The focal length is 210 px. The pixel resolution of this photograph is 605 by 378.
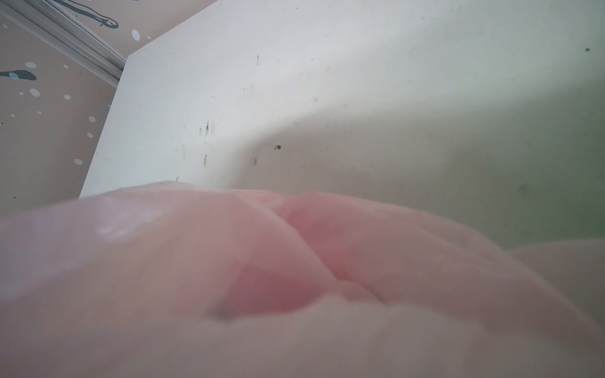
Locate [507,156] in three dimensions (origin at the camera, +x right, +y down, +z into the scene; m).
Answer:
(0.113, -0.015, 0.116)

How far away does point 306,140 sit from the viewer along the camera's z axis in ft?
0.566

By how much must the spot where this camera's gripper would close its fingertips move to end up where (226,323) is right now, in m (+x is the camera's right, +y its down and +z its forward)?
(-0.029, 0.000, -0.011)

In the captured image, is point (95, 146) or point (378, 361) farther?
point (95, 146)

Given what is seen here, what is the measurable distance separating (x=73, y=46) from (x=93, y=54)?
0.080 feet

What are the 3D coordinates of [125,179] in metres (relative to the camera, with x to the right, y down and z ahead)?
(-0.222, -0.008, 0.267)

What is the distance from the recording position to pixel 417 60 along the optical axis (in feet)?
0.508

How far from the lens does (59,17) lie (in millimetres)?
339

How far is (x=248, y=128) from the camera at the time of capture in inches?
8.07

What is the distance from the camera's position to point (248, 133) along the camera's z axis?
7.99 inches

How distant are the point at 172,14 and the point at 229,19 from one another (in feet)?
0.466

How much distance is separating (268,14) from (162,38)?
0.224 m

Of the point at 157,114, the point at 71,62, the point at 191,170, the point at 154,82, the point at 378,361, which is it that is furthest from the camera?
the point at 71,62

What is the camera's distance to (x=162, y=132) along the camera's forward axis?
0.266m

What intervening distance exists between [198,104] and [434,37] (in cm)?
24.1

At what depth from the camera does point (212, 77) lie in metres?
0.259

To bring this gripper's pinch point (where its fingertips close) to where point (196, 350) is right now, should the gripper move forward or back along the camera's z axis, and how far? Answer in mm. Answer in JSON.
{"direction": "back", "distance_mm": 30}

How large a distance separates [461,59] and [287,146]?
0.134m

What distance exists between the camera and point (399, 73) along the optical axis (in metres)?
0.158

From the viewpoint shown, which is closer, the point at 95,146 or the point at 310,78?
the point at 310,78

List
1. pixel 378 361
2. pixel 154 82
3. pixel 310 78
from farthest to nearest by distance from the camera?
pixel 154 82 → pixel 310 78 → pixel 378 361

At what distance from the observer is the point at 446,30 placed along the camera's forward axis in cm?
15.3

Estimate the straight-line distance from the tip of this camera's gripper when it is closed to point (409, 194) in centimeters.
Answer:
8.9

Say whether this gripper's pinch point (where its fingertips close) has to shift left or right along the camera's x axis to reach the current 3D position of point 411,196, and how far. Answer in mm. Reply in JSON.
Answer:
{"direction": "right", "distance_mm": 68}

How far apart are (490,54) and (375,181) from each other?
0.106m

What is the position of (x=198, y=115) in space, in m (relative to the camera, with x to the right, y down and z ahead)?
(-0.120, -0.076, 0.245)

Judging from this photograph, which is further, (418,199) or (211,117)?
(211,117)
